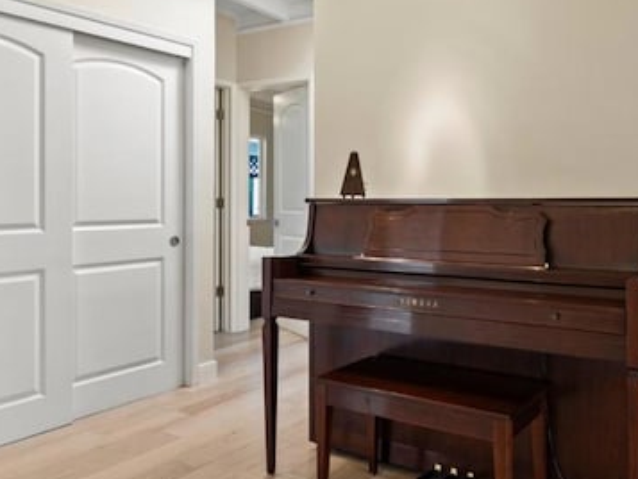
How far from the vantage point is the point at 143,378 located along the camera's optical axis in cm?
372

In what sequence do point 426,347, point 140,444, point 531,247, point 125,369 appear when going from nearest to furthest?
point 531,247 → point 426,347 → point 140,444 → point 125,369

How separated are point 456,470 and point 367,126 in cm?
163

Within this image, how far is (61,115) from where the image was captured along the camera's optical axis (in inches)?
128

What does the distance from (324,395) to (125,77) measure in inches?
87.6

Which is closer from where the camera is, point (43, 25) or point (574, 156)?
point (574, 156)

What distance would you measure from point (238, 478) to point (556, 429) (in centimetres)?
130

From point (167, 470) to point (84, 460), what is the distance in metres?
0.41

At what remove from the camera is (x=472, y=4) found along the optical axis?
261cm

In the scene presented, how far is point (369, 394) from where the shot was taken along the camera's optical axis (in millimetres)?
2160

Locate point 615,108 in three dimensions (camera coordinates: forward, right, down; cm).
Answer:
(223, 116, -51)

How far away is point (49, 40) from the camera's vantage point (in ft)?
10.4

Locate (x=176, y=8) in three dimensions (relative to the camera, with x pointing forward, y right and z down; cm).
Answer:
(372, -82, -136)

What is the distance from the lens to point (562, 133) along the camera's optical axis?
7.78 feet

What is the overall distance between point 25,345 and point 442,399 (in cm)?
213

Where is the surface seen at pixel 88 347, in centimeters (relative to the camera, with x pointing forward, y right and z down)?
(346, -117, 56)

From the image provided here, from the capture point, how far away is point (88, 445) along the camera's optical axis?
3079 mm

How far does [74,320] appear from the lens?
3.39 meters

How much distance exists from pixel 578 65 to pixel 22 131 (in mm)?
2541

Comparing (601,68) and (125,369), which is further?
(125,369)

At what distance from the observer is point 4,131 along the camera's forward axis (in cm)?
305

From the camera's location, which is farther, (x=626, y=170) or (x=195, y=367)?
(x=195, y=367)

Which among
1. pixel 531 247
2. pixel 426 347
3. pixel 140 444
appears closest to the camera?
pixel 531 247
